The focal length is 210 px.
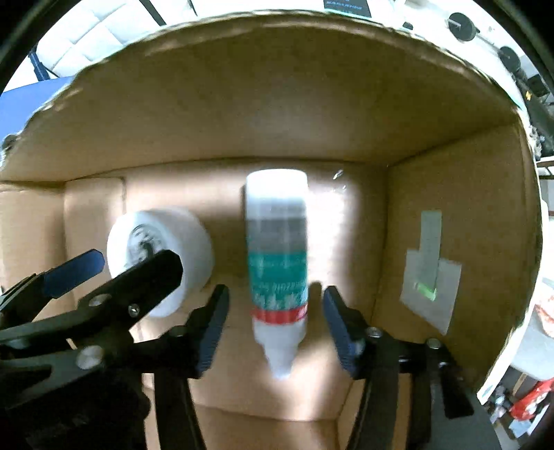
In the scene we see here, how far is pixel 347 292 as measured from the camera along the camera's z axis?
0.491ft

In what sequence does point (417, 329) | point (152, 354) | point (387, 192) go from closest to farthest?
1. point (152, 354)
2. point (417, 329)
3. point (387, 192)

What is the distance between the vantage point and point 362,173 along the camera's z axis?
0.138 meters

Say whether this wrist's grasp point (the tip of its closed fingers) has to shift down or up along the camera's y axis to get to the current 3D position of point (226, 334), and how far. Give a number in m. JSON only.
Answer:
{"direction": "down", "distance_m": 0.048}

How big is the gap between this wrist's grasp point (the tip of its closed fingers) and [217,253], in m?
0.056

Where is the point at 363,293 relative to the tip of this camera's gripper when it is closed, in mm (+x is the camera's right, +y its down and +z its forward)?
(64, 10, 20)

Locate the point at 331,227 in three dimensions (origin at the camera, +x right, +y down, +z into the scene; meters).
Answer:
(0.036, -0.004, 0.144)

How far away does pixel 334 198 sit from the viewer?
5.56 inches

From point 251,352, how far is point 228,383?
0.054m

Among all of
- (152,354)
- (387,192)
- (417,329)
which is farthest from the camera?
(387,192)

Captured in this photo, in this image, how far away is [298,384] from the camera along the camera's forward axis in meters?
0.164

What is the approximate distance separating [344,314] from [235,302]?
9.1 cm

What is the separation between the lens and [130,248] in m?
0.111

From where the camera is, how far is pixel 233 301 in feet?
0.512

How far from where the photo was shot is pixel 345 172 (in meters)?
0.139

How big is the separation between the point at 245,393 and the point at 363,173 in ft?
0.752

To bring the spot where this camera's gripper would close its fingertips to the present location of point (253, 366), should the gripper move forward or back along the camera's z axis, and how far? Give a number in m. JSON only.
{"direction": "forward", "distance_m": 0.034}

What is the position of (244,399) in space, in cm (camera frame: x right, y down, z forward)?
(-3.6, 17.5, 17.1)

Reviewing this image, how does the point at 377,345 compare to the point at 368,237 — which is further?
the point at 368,237

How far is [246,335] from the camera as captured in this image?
0.159 metres

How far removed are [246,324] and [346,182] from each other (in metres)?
0.132

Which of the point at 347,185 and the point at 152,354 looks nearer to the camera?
the point at 152,354

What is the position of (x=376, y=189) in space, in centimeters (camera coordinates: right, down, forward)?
(7.0, -3.2, 13.9)

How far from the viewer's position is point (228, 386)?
169mm

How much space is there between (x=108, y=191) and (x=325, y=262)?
0.205 metres

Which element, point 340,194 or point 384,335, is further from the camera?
point 340,194

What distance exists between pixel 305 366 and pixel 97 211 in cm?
24.8
